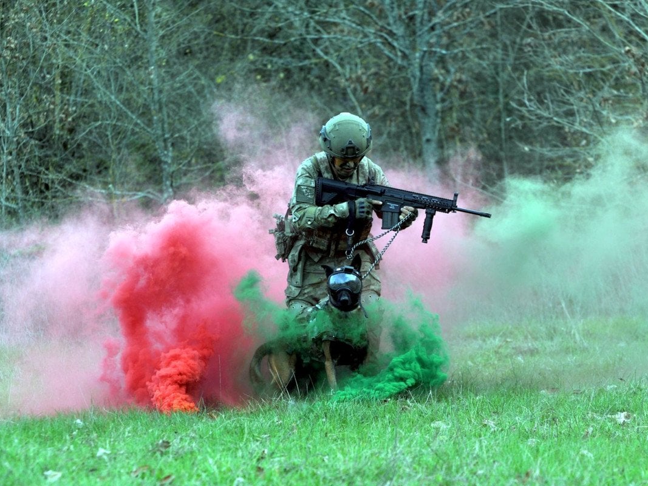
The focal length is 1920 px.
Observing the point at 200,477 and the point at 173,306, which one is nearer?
the point at 200,477

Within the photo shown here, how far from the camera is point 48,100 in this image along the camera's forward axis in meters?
26.6

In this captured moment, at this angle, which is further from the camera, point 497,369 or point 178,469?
point 497,369

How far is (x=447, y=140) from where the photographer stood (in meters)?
34.8

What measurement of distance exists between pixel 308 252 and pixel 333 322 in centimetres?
108

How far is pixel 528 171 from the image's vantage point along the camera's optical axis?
1450 inches

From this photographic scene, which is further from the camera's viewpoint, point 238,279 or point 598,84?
point 598,84

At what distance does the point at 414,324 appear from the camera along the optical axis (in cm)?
1655

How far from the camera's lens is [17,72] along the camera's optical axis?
26.2 meters

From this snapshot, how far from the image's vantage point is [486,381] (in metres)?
17.6

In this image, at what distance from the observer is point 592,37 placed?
34.3m

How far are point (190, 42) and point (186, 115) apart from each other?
203 cm

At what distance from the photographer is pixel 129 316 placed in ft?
55.5

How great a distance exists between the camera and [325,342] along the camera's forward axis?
15.8 meters

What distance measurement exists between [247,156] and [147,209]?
6.90ft

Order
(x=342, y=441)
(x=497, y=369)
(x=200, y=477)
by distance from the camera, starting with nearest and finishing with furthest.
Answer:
1. (x=200, y=477)
2. (x=342, y=441)
3. (x=497, y=369)

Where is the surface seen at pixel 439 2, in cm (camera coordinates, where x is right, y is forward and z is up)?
(191, 3170, 396)

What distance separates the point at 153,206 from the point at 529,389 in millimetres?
14122

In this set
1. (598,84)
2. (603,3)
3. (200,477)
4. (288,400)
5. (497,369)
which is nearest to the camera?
(200,477)

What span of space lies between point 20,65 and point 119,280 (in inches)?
387

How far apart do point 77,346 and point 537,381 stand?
17.7 feet

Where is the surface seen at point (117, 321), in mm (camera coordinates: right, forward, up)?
(-2231, 20772, -850)

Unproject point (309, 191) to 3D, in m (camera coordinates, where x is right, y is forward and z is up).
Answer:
(-0.12, 15.64, 0.42)
